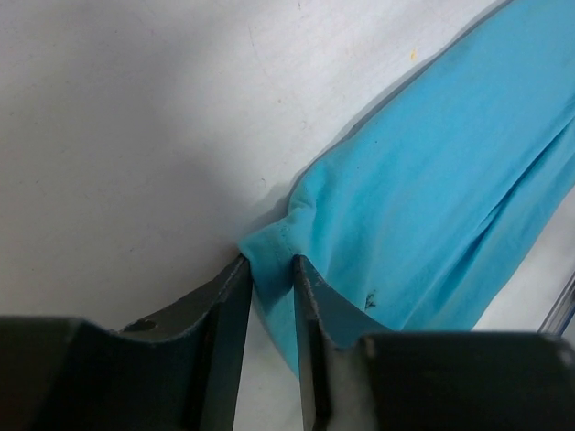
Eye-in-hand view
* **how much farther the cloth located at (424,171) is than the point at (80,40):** 103 mm
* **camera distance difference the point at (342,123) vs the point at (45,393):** 135 mm
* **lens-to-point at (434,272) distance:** 233 mm
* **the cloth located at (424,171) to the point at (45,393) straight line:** 202 mm
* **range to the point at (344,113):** 165 mm
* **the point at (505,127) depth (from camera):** 243 mm
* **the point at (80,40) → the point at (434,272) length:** 221 mm
